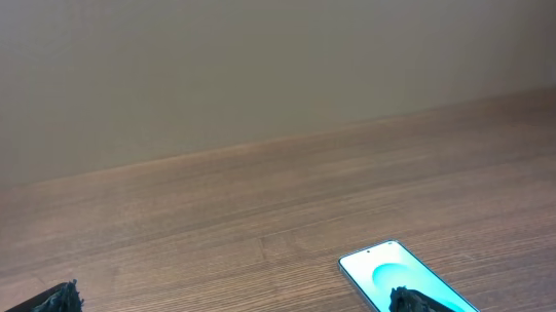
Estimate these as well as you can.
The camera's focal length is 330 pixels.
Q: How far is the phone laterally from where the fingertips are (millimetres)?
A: Estimate: 134 mm right.
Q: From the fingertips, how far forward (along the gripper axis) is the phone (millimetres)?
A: Roughly 181 mm.
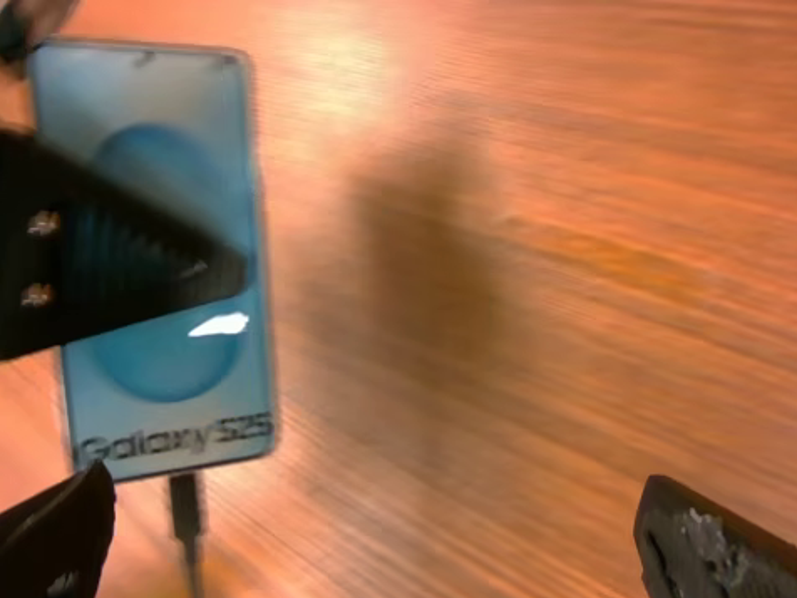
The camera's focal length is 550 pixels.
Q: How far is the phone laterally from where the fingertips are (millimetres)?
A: Estimate: 75 mm left.
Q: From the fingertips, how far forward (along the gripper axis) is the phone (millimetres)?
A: Roughly 108 mm.
